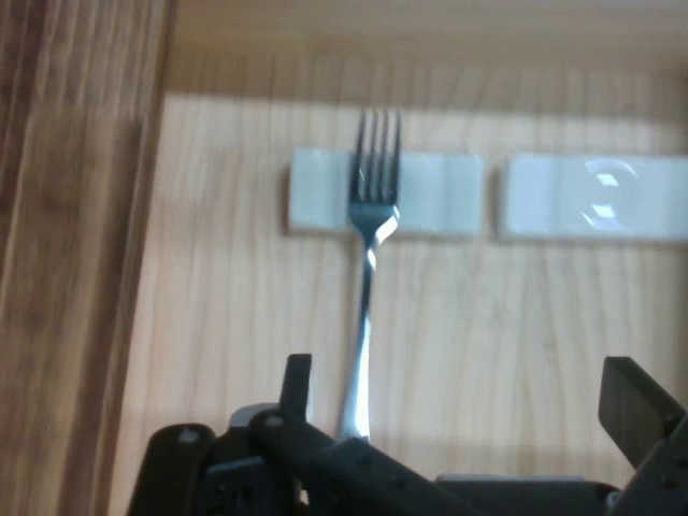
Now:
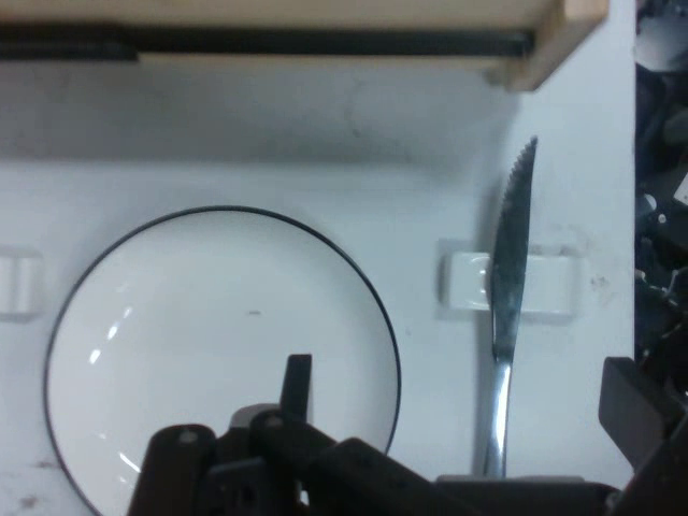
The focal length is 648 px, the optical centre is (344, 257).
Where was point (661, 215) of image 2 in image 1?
out of view
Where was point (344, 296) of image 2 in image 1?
out of view
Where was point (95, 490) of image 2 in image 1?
out of view
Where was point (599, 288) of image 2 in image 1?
out of view
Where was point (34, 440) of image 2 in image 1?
out of view
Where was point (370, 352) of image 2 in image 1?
out of view
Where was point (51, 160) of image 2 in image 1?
out of view
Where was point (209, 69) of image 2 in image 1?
out of view
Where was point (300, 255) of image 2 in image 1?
out of view
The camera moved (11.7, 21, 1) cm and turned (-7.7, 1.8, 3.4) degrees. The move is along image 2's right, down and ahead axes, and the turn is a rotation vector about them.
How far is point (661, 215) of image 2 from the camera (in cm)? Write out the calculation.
Same point in image 1: out of view, so can't triangulate
Depth ≈ 63.8 cm
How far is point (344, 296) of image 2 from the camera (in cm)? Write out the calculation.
Same point in image 1: out of view, so can't triangulate
Depth ≈ 34.2 cm
